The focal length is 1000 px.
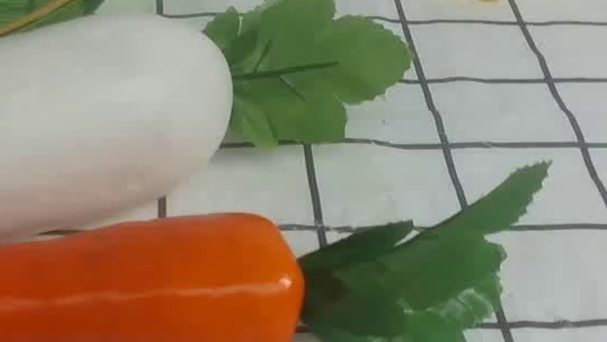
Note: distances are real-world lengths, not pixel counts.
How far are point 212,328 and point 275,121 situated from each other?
0.10 meters

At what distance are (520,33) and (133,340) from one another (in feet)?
0.77

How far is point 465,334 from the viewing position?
0.29 metres

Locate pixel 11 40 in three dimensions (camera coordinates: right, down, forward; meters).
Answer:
(-0.083, -0.037, 0.289)

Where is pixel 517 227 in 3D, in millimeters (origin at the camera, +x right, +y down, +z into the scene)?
(69, 18, 326)

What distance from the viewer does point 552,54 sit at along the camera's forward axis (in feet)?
1.32

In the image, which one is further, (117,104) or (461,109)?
(461,109)

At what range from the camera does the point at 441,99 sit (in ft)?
1.23

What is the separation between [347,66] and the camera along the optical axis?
0.32 m

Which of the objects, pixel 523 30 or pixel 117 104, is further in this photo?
pixel 523 30

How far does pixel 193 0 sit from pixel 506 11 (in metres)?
0.13

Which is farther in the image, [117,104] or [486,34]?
[486,34]

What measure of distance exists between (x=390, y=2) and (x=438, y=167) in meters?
0.10

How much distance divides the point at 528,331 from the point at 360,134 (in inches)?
3.84

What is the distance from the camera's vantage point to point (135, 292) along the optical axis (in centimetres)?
24.3

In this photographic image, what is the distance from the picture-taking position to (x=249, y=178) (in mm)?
332

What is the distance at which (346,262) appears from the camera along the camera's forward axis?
265mm

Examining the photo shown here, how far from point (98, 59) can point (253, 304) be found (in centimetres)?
8.7

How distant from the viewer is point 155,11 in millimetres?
407

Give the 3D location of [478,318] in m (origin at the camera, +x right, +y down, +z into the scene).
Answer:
(0.047, 0.040, 0.269)

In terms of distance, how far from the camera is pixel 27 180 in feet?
0.90
